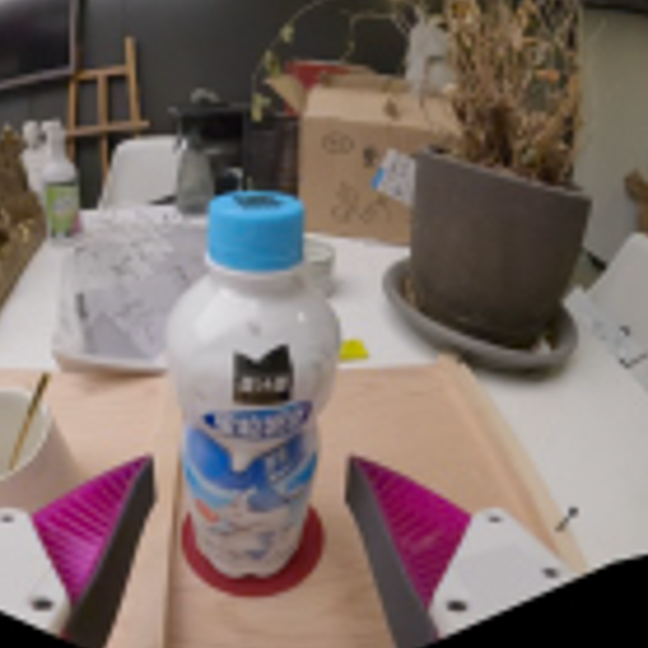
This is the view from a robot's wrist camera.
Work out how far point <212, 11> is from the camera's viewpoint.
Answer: 163.4 cm
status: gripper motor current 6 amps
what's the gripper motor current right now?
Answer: the gripper motor current is 6 amps.
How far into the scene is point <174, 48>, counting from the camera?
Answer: 169.2 cm
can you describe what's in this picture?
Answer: a gripper with two pink and black fingers is facing a white bottle with a blue cap on a wooden board, with a potted dry plant, a cardboard box and other clutter on a white table behind it.
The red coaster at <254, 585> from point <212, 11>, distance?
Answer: 237.0 cm
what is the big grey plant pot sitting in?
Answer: a round grey saucer
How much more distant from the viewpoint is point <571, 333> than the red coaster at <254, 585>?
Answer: 24.5 cm
